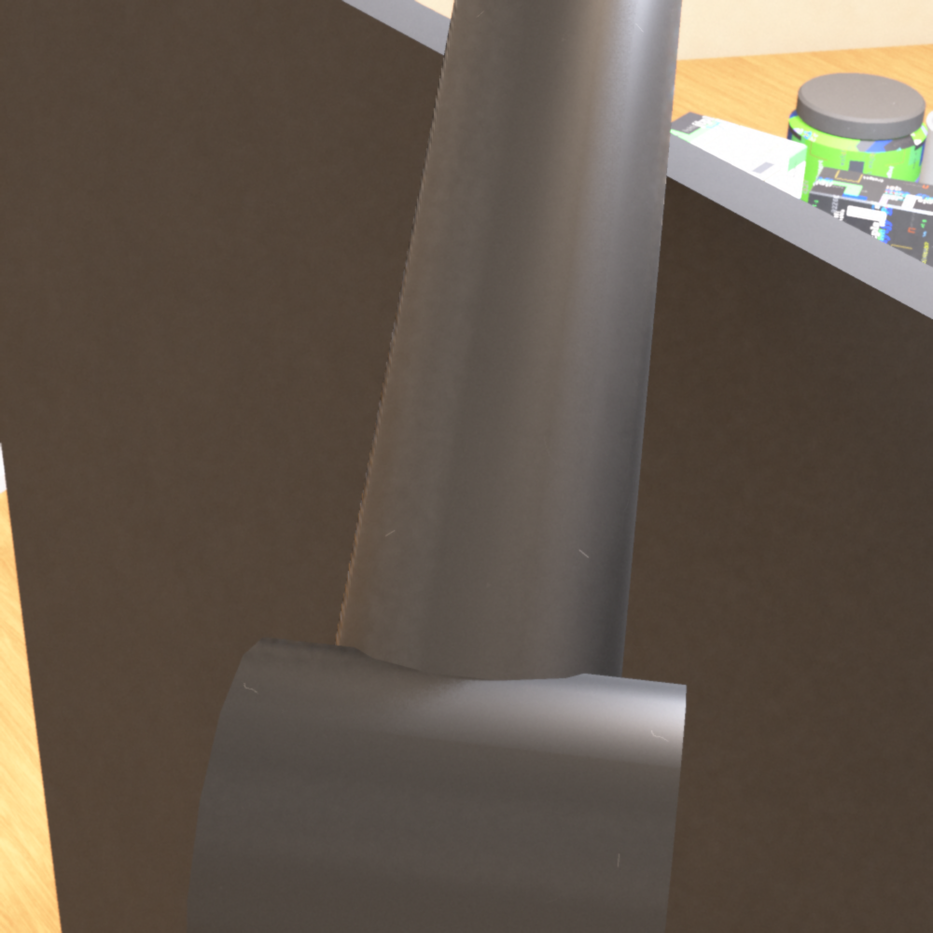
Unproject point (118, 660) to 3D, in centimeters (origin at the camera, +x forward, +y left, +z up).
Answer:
(99.4, 17.9, -10.0)

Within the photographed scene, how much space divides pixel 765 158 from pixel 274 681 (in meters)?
0.72

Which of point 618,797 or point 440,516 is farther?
point 440,516

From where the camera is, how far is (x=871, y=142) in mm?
1205

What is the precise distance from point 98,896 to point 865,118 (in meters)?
0.67

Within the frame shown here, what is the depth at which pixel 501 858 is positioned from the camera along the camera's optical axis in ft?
1.07

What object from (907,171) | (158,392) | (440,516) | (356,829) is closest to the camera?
(356,829)

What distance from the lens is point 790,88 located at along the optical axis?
393.2cm

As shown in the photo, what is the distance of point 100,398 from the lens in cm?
90.3

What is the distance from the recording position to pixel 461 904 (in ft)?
1.07

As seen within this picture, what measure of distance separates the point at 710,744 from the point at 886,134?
0.71m

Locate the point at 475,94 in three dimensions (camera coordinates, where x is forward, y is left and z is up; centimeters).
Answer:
(44.3, -0.2, 8.5)

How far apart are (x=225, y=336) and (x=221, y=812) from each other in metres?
0.46

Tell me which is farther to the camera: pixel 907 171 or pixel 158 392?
pixel 907 171

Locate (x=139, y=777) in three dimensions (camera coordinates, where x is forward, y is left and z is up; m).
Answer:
(1.025, 0.174, -0.166)

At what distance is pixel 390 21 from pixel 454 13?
0.13 m

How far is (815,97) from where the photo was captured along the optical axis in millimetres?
1224

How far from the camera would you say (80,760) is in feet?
3.61

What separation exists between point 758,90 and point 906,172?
2.78m

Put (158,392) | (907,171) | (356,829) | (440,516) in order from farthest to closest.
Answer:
(907,171) → (158,392) → (440,516) → (356,829)

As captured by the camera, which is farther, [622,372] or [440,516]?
[622,372]

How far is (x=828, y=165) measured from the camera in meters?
1.22

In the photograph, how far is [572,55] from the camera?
0.44 m
